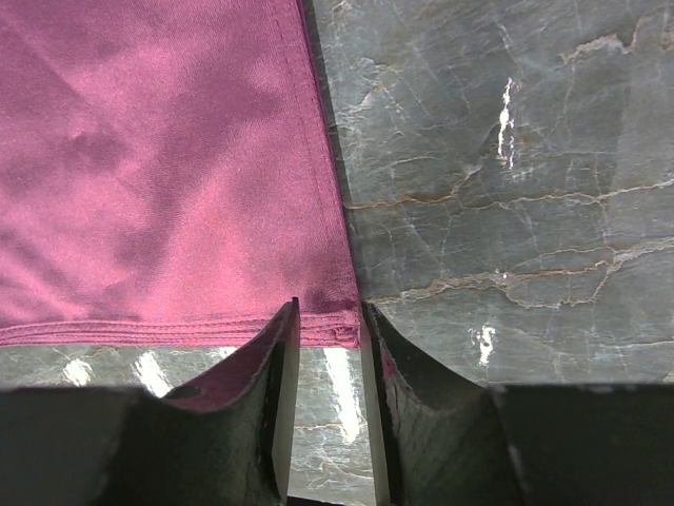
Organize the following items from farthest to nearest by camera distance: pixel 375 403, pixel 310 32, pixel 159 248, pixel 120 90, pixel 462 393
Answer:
pixel 159 248
pixel 120 90
pixel 310 32
pixel 375 403
pixel 462 393

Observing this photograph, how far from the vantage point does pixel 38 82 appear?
14.4 centimetres

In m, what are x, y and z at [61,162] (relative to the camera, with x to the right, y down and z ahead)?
(-0.107, -0.036, 0.160)

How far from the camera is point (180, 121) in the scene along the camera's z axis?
0.14 m

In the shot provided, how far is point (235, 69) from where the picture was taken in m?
0.12

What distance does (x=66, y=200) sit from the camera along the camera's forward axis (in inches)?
6.68

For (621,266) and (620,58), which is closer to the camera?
(620,58)

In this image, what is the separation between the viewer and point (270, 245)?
0.508 ft

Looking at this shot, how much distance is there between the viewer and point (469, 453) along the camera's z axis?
0.135ft

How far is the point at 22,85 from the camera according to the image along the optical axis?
147 mm

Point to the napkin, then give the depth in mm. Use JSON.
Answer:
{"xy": [159, 159], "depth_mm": 149}

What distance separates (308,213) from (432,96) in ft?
0.18

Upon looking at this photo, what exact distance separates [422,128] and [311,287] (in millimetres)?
72

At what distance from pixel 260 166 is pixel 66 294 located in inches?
5.18

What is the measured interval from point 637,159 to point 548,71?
0.04 metres

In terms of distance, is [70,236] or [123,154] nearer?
[123,154]

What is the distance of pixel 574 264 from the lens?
0.432 feet

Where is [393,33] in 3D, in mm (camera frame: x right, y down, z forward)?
(16, -60, 111)
